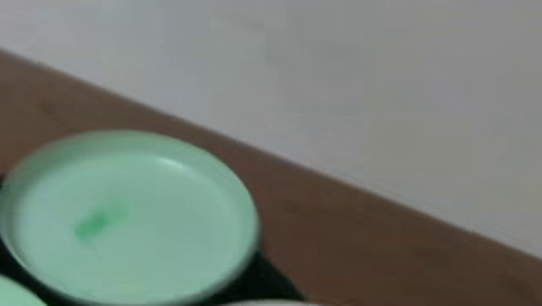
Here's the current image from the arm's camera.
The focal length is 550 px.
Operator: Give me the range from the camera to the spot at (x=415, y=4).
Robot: 0.573m
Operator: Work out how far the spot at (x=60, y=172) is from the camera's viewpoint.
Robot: 0.429m
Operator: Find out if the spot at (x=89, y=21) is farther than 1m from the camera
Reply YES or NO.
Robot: NO
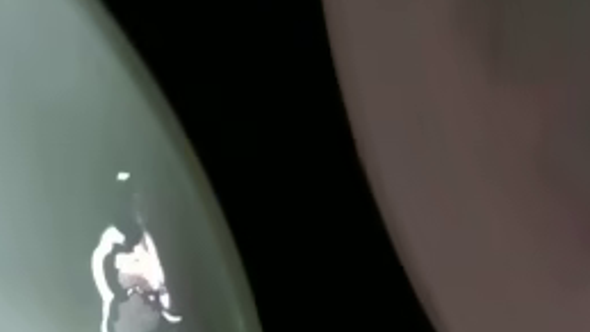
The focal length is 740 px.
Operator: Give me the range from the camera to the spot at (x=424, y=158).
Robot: 0.079m
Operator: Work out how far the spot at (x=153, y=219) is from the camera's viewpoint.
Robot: 0.088m
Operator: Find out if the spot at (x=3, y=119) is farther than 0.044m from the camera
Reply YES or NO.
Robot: YES
